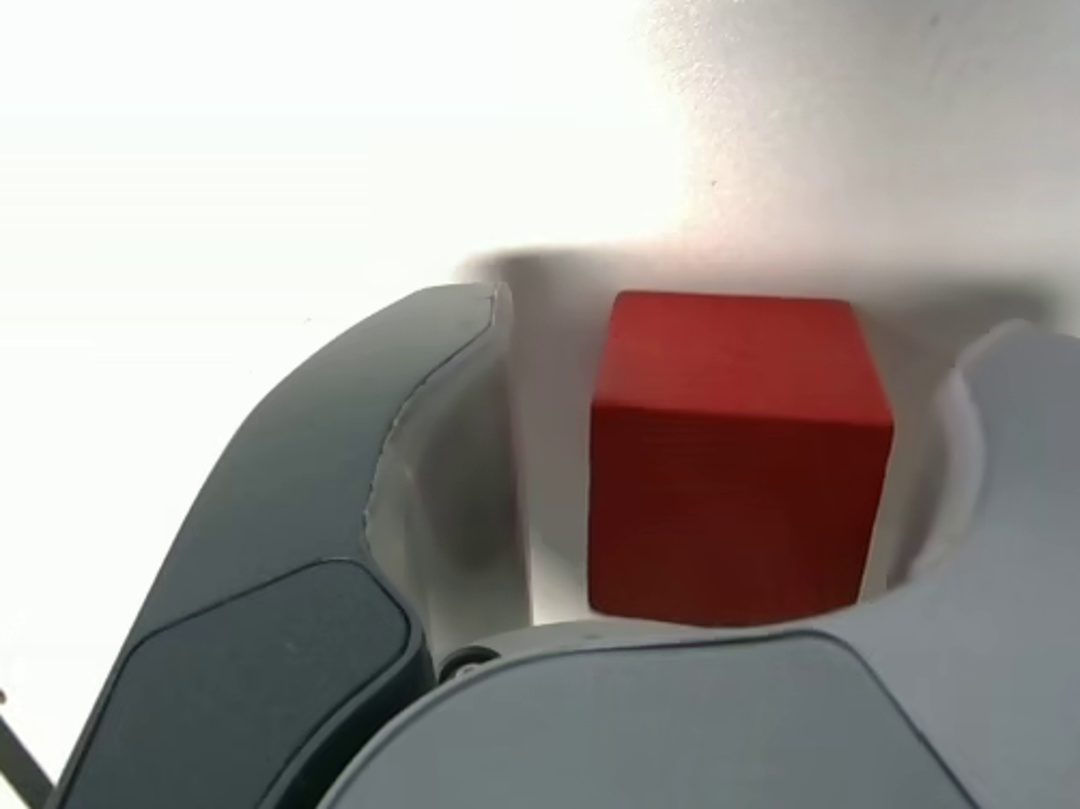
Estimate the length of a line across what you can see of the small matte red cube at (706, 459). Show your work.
Physical size ~ 3.9 cm
Opposite edges: (589, 455), (884, 467)
Size in pixels = sqrt((884 - 589)**2 + (467 - 455)**2) = 295 px
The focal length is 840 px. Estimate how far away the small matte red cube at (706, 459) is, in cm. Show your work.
Depth = focal length * physical size / size in pixels = 840 * 3.9 / 295 = 11.1 cm
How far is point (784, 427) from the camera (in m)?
0.11
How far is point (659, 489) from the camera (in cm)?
11.8
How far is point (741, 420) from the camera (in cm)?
11.1
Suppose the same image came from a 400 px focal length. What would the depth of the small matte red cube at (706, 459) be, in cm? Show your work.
Depth = focal length * physical size / size in pixels = 400 * 3.9 / 295 = 5.3 cm
